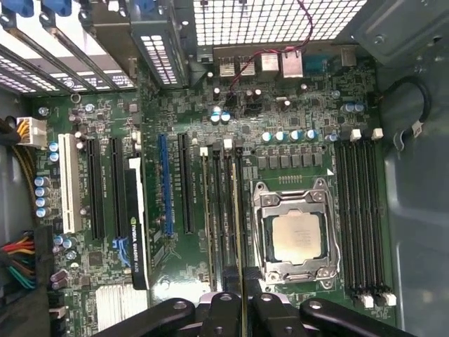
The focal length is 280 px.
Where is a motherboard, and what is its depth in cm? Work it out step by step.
Pixel: (189, 193)
Edges: (39, 207), (385, 191)
Span in pixels = sqrt((385 - 39)^2 + (207 - 191)^2) = 346 px
Actual span: about 31.7 cm
Depth = focal length * actual span / span in pixels = 280 * 31.7 / 346 = 25.7 cm
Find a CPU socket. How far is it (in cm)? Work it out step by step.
Pixel: (293, 228)
Edges: (293, 190), (298, 281)
Span in pixels = sqrt((298 - 293)^2 + (281 - 190)^2) = 91 px
Actual span: about 8.3 cm
Depth = focal length * actual span / span in pixels = 280 * 8.3 / 91 = 25.5 cm
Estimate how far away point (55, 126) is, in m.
0.252
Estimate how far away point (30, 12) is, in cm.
14.3
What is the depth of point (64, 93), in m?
0.247
